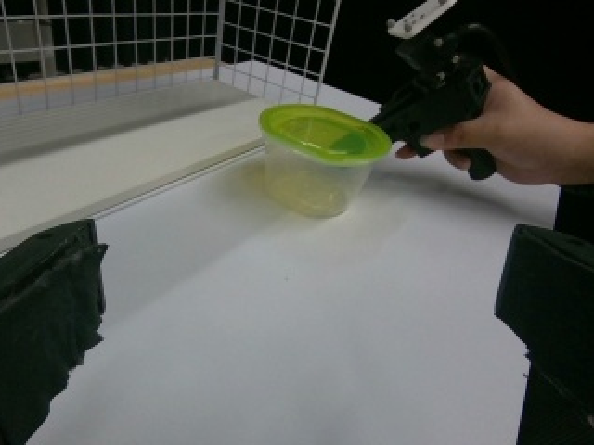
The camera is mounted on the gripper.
Is the spot at pixel [457, 240] at less than 0.2m from the camera?
Answer: no
What's the camera-distance offset of the spot at pixel [479, 254] beyond the spot at pixel [516, 312]?
Answer: approximately 0.246m
Between the spot at pixel [106, 379] and the spot at pixel [262, 191], what's closest to the camera?
Answer: the spot at pixel [106, 379]
